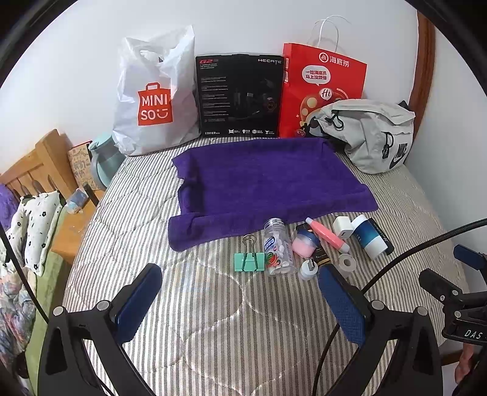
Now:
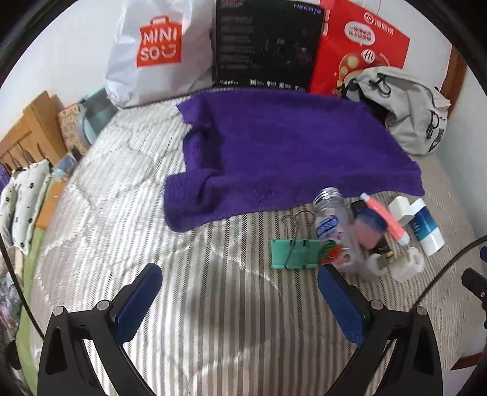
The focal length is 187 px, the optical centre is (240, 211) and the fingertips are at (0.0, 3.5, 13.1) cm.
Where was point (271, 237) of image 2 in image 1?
[235, 252]
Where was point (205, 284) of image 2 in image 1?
[194, 282]
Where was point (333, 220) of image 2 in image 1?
[272, 239]
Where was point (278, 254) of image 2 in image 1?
[237, 262]
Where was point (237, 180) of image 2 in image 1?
[212, 219]
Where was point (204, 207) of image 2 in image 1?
[193, 236]
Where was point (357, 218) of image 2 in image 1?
[296, 237]
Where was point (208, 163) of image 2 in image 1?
[194, 208]
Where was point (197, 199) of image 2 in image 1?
[188, 231]
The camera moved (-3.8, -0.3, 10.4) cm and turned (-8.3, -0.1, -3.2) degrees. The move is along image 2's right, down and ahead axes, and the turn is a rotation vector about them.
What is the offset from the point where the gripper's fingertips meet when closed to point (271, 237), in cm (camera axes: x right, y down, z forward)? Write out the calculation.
Same point in image 1: (235, 252)
Lens distortion: small
Corrected for the turn = (235, 252) rotated by (8.3, 0.1, 3.2) degrees = (234, 224)
Parallax in x = 234 - 271 = -37 px
Pixels from centre = 234 - 240 = -6 px
Depth = (focal length × move right - pixels from centre × move ahead) / parallax = (187 × (-3.8) - (-6) × 10.4) / (-37) = (-710.6 - (-62.4)) / (-37) = -648.2 / (-37) = 17.5 cm
Right of the camera = (x - centre x) × depth / focal length = (271 - 240) × 17.5 / 187 = 2.9 cm
Down from the camera = (y - centre y) × depth / focal length = (237 - 211) × 17.5 / 187 = 2.4 cm
From the fingertips = (right, down, depth) - fingertips = (2.9, 2.4, 17.5) - (0.0, 3.5, 13.1) = (2.9, -1.1, 4.4) cm
Is that point where the fingertips would close? no
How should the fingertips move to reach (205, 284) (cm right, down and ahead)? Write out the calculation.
Same point in image 1: (194, 282)
Lens distortion: too large to triangulate
Depth ≈ 14.6 cm
Right of the camera ≈ -2.9 cm
Down from the camera ≈ 6.1 cm
From the fingertips = (right, down, depth) - fingertips = (-2.9, 6.1, 14.6) - (0.0, 3.5, 13.1) = (-2.9, 2.6, 1.5) cm
Is that point where the fingertips would close? no
